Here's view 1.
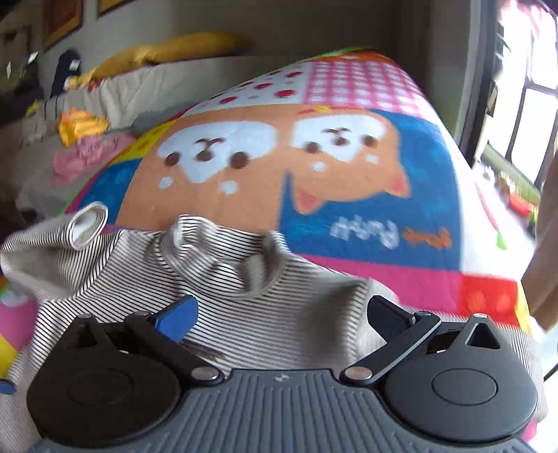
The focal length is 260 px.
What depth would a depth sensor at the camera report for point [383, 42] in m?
0.778 metres
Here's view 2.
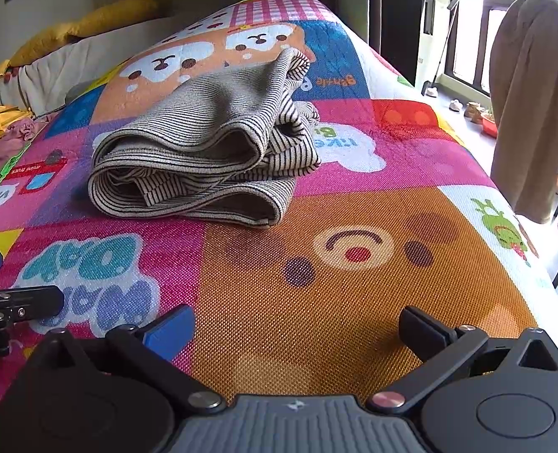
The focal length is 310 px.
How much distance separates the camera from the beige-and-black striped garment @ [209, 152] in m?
0.196 metres
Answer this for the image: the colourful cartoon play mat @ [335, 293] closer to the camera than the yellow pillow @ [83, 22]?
yep
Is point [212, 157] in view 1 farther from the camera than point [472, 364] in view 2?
yep
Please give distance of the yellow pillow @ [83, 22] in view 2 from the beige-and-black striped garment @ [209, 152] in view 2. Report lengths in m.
1.300 metres
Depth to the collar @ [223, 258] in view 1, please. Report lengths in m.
0.240 metres
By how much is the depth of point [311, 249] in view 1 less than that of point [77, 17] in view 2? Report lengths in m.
0.775 metres
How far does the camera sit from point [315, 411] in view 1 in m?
0.046 metres
